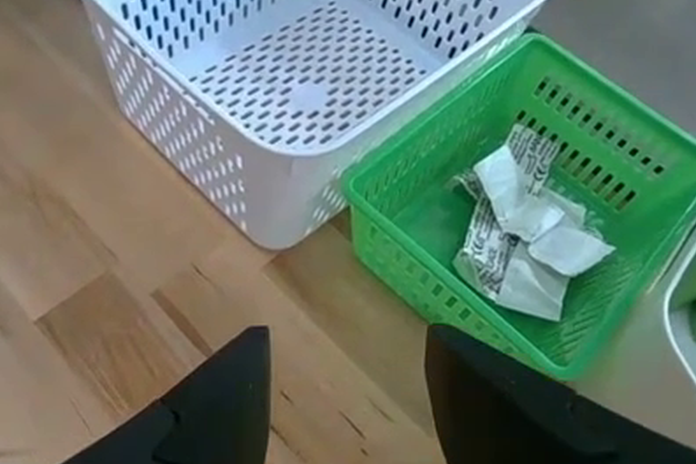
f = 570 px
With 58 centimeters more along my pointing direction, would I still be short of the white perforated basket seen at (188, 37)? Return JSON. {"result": false}
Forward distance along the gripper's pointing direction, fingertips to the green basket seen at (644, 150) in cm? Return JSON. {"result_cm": 18.3}
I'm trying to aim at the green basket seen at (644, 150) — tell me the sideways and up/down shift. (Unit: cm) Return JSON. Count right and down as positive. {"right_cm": 15.8, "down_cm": -0.3}
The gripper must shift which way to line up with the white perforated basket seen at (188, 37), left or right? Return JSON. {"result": "left"}
